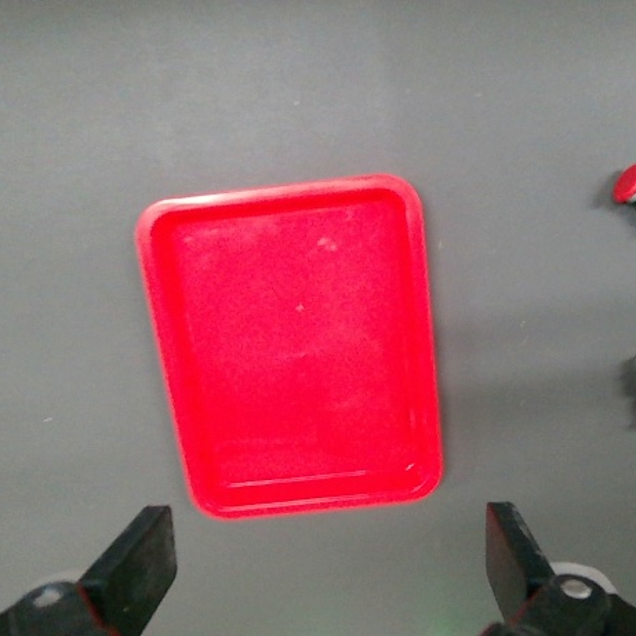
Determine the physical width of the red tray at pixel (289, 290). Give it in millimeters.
266 millimeters.
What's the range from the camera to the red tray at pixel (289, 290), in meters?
0.532 meters.
